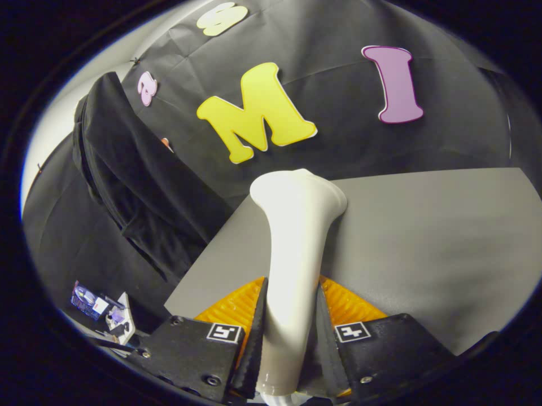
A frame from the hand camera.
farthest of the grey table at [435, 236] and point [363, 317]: the grey table at [435, 236]
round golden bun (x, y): can't see any round golden bun
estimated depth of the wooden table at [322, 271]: no wooden table in view
